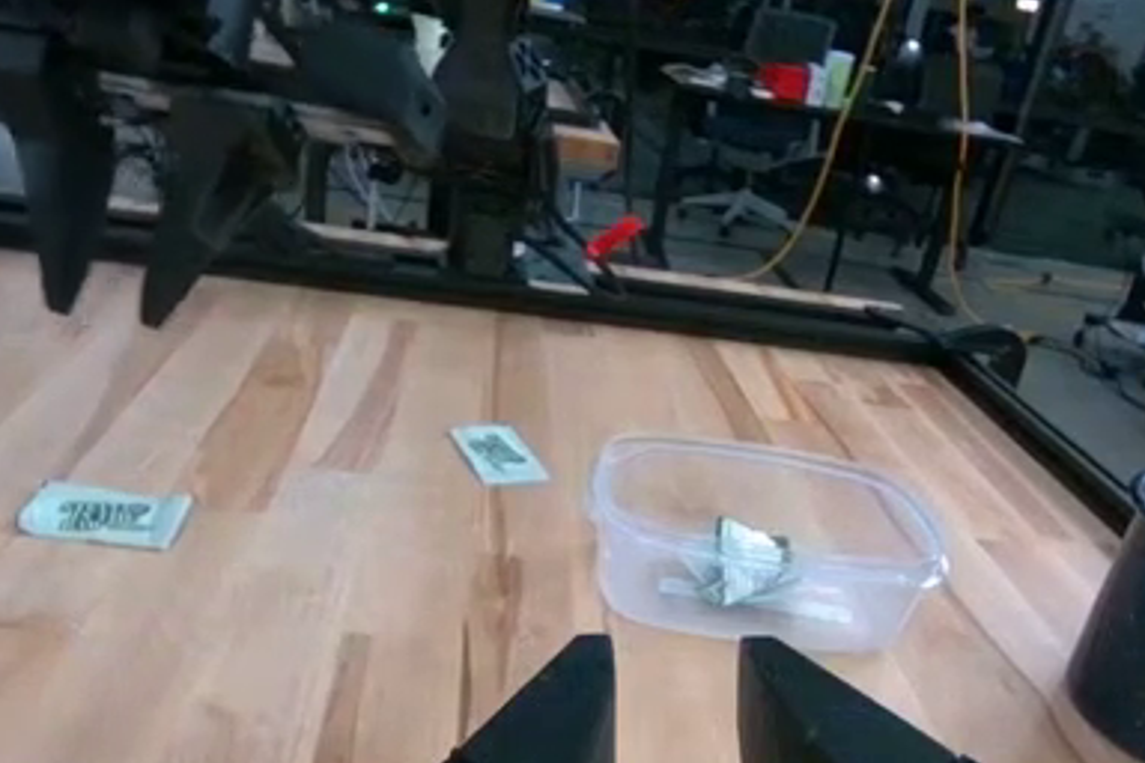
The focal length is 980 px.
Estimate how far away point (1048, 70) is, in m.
3.98
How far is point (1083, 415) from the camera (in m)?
3.40
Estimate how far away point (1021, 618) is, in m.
0.44
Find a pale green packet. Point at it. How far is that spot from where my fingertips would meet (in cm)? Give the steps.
Where the fingertips would meet: at (696, 695), depth ≈ 10.9 cm
Pale green packet: at (84, 514), depth ≈ 39.6 cm
Ahead = object depth - fingertip depth = 39.6 - 10.9 = 28.7 cm
Right of the fingertips ≈ -22.2 cm
Down from the fingertips ≈ -2.5 cm
Straight-line distance = √(ahead² + right² + down²) = √(28.7² + (-22.2)² + (-2.5)²) = 36.4 cm
